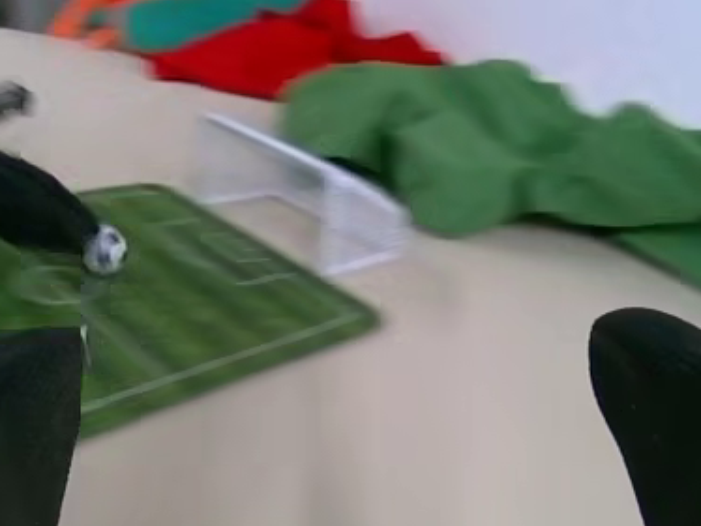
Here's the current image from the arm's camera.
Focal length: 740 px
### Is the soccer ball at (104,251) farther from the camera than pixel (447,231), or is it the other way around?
pixel (447,231)

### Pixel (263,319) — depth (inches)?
13.0 inches

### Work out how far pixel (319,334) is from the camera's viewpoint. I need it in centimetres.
32.7 centimetres

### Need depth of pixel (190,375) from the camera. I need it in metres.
0.278 metres

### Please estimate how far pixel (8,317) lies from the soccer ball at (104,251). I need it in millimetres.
46 millimetres

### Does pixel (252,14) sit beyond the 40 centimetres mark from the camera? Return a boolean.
true

